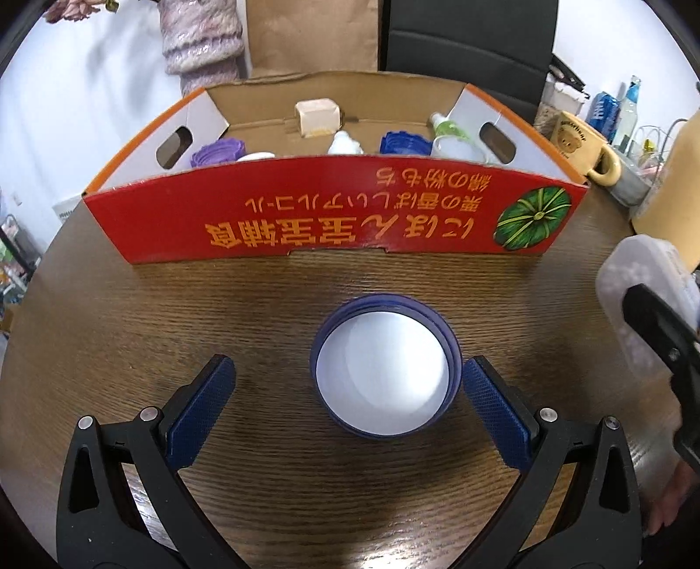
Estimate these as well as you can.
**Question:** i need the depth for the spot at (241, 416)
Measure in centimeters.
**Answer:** Roughly 10.6 centimeters

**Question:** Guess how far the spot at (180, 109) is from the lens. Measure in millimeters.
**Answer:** Roughly 192 millimeters

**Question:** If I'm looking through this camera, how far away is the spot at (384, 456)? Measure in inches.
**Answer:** Roughly 3.9 inches

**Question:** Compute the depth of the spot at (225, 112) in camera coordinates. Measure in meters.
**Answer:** Roughly 0.265 meters

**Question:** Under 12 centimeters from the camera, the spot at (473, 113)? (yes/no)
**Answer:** No

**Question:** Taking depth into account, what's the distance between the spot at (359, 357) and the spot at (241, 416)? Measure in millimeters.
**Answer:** Roughly 63 millimeters

